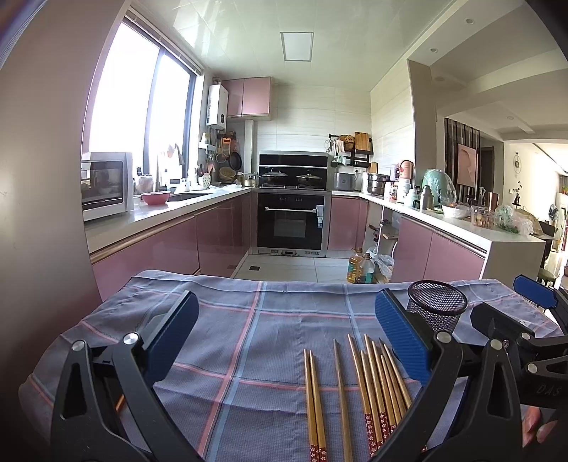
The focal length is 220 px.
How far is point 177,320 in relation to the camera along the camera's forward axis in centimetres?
8.3

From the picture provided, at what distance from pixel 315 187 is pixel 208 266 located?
166.8 cm

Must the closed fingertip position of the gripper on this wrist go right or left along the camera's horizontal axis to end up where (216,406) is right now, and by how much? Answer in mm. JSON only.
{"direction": "left", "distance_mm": 71}

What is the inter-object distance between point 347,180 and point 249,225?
126.7cm

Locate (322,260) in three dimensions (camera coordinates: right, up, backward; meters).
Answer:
(0.419, -0.351, -2.489)

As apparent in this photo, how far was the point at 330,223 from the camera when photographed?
2.46m

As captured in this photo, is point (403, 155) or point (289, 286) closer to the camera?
point (289, 286)

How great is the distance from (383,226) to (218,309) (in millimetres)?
1687

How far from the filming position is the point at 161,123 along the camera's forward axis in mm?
1592

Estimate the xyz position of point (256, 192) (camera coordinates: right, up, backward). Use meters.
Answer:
(-0.326, 0.416, -2.423)

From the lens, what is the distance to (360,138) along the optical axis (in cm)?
268.3

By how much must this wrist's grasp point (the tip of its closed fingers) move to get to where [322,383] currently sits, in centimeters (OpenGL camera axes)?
(4.3, -14.4, -7.4)

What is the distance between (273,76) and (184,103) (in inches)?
47.47

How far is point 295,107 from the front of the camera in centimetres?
268.5

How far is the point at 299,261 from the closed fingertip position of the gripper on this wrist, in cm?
236.5

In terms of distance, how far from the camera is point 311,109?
268.0cm

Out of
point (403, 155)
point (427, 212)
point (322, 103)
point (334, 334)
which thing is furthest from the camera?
point (322, 103)

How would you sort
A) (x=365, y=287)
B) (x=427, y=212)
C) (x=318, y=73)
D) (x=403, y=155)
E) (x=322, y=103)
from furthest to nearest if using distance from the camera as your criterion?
(x=322, y=103), (x=318, y=73), (x=403, y=155), (x=427, y=212), (x=365, y=287)

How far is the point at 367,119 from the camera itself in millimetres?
2664

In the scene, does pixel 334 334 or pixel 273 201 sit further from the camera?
pixel 273 201

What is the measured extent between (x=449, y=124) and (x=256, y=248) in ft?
12.05

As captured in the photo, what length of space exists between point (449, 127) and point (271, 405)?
411.5cm

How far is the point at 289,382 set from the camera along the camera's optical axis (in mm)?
208

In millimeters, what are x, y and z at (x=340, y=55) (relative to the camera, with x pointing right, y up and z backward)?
(575, 1820, -1689)

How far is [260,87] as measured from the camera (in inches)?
93.59

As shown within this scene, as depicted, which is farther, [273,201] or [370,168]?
[370,168]

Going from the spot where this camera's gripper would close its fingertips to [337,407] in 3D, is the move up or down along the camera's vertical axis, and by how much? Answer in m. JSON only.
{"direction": "down", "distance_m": 0.153}
